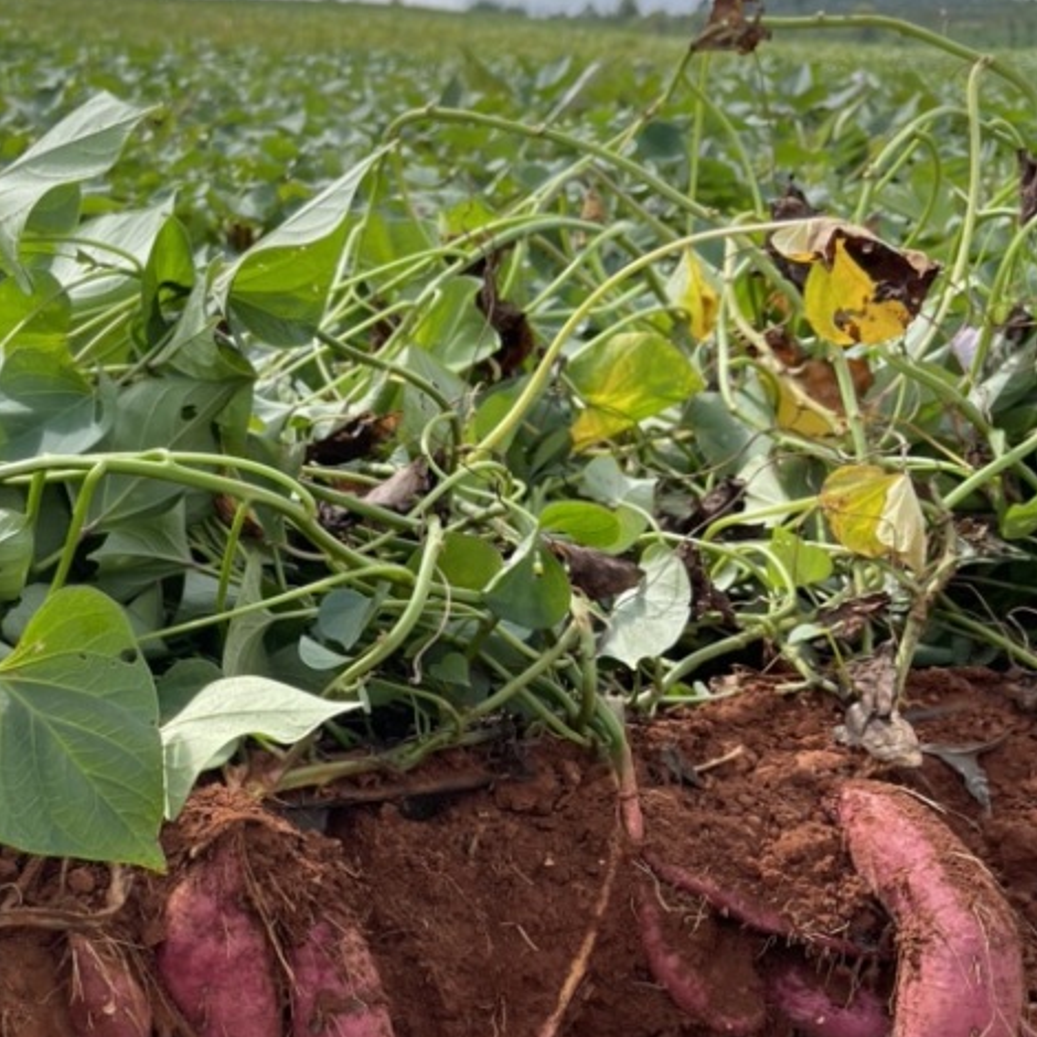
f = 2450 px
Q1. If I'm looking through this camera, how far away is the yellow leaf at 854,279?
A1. 1.039 meters

